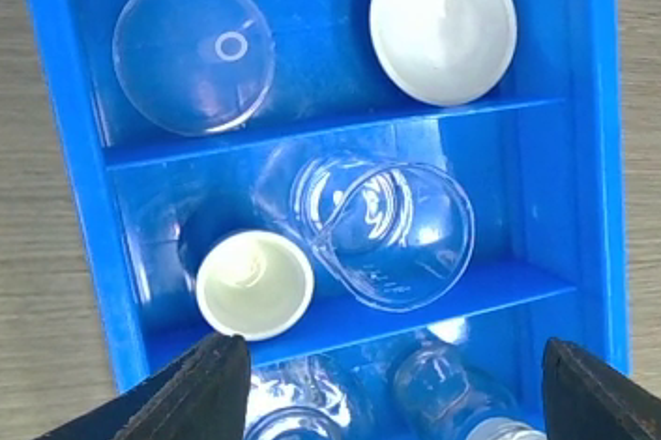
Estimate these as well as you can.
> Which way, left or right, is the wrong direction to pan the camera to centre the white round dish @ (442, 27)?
Left
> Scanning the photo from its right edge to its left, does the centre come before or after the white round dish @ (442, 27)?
After
